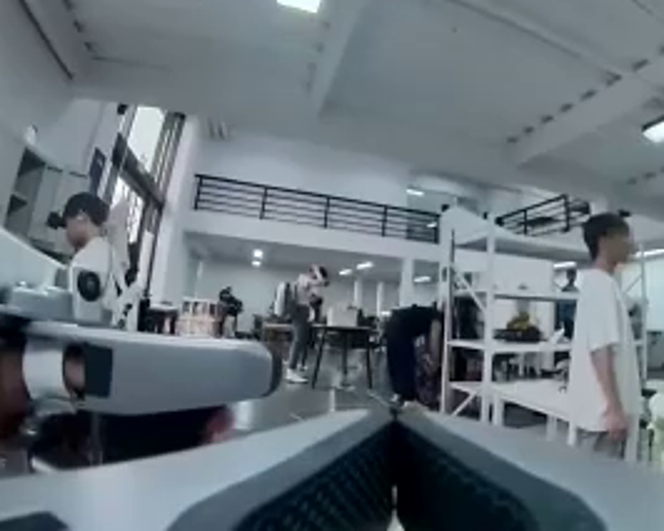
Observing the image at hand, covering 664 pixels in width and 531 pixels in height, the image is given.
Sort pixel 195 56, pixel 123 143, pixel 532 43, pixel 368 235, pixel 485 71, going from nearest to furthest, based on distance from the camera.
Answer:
pixel 532 43
pixel 485 71
pixel 195 56
pixel 123 143
pixel 368 235

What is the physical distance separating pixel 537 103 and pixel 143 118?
544.6 centimetres

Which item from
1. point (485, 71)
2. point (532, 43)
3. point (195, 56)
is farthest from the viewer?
point (195, 56)

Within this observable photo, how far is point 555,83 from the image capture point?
2.27 meters

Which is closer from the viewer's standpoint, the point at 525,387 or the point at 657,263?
the point at 525,387

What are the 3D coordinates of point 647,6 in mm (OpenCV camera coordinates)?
(1730, -1451, 1340)

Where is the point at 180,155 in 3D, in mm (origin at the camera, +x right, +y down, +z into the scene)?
(-2742, -1896, 6484)

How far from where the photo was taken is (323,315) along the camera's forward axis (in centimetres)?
556.8

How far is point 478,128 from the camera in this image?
3.16 metres

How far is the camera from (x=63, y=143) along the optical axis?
2875 mm

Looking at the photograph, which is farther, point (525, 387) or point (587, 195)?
point (587, 195)

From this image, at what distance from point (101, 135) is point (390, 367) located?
381.6 centimetres

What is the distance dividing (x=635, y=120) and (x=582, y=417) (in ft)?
8.92

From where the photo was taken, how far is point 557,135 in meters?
2.70

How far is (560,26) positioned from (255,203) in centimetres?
535.7

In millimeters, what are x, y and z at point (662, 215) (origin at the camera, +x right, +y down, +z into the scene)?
(4352, -570, 3781)

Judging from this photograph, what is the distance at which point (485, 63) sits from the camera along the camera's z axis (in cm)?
223.7

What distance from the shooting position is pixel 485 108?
2.80m

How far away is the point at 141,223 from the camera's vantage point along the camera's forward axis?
6.21 m

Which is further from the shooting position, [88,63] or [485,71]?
[88,63]

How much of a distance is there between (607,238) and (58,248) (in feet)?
9.61

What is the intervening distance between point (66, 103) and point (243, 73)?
1532mm

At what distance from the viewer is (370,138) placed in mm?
3118
